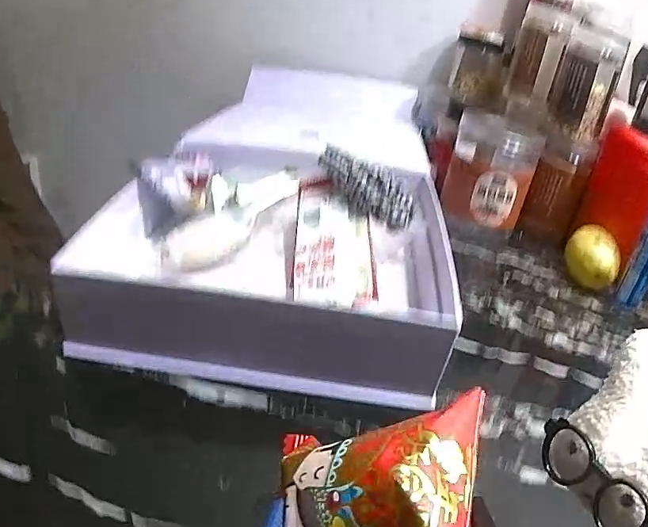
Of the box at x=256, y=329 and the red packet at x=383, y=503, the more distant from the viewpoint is the box.
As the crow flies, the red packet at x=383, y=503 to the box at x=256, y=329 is 16.0 cm.
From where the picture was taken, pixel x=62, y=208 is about 84.2 cm away.
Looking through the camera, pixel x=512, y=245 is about 46.3 cm away.
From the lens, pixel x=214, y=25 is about 63.8 cm away.
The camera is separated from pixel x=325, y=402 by 25.3 cm.
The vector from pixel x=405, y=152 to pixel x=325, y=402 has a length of 28.1 cm.
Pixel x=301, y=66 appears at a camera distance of 64.6 cm.
